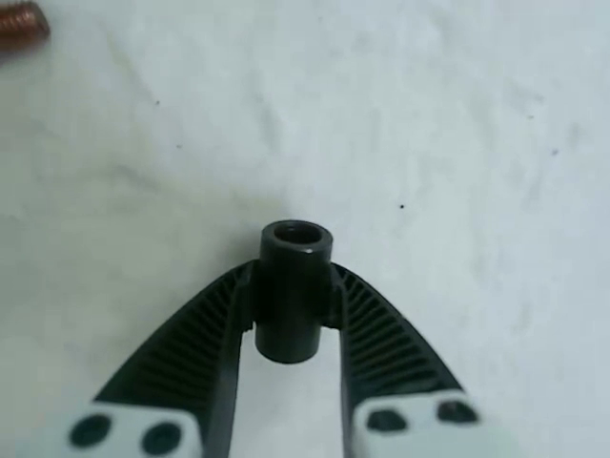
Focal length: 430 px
[request] Identify whichever of the spot at pixel (458,179) and the black tubular sleeve at (291,315) lies farther from the camera.
[reply] the spot at pixel (458,179)
[request] distance camera the spot at pixel (132,417)
[reply] 78 millimeters
[request] Can you tell me whether the spot at pixel (573,89) or the spot at pixel (296,72) is closer to the camera?
[reply] the spot at pixel (296,72)
[request] Compute the norm of the vector from the black tubular sleeve at (291,315) to the spot at pixel (458,179).
[reply] 79 millimeters
